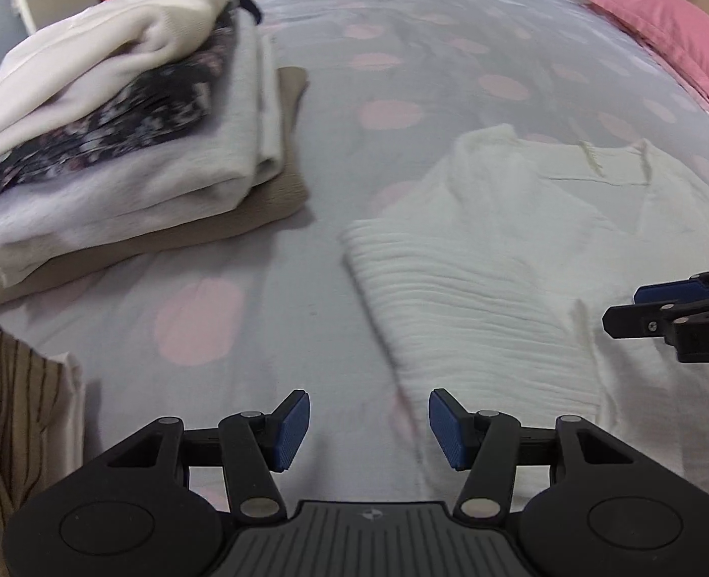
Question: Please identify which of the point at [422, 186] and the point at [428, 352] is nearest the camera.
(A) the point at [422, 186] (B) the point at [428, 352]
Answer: (B)

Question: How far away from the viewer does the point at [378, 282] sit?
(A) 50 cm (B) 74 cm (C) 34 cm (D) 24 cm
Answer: (D)

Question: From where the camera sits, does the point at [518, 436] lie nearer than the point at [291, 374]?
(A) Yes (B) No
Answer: (A)

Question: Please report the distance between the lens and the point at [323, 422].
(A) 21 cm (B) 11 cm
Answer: (A)

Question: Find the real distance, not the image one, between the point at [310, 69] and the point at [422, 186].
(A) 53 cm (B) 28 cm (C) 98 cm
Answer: (B)

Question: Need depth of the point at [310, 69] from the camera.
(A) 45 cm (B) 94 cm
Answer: (A)

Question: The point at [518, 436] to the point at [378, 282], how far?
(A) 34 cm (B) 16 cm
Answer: (B)

